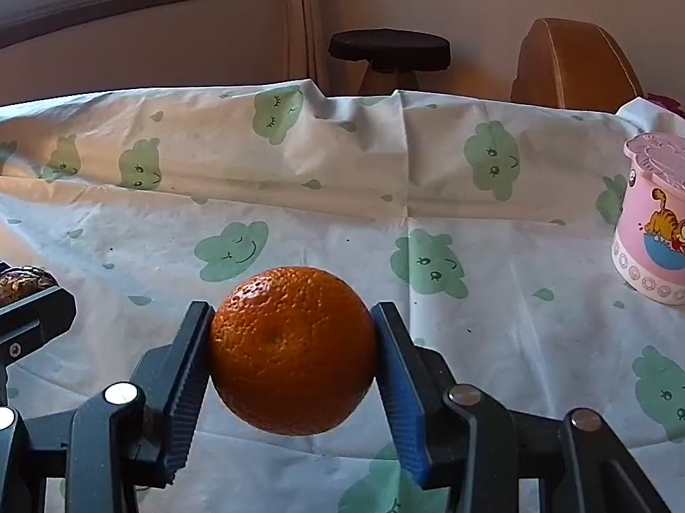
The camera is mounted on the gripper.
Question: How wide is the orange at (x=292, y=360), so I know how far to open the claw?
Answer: Something like 4.2 centimeters.

